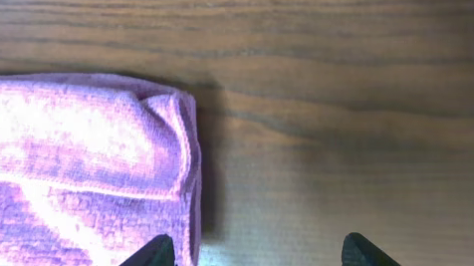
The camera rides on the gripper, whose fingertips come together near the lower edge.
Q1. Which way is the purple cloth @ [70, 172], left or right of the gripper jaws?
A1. Left.

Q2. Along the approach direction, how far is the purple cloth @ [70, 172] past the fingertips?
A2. 3.0 in.

